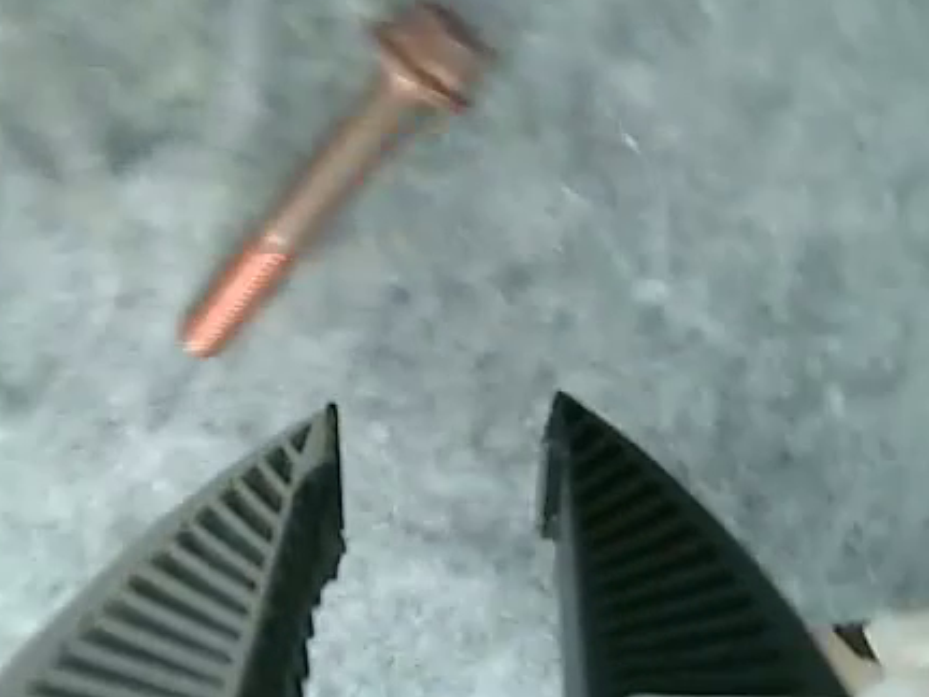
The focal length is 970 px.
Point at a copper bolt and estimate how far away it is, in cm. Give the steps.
Pixel: (332, 173)
Endpoints: (261, 306), (455, 16)
Size in pixels = sqrt((455 - 261)**2 + (306 - 16)**2) = 349 px
True size ~ 6.1 cm
Distance from the camera = focal length * true size / size in pixels = 970 * 6.1 / 349 = 17.0 cm
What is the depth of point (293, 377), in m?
0.180
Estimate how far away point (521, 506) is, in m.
0.182
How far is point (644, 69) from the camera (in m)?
0.156
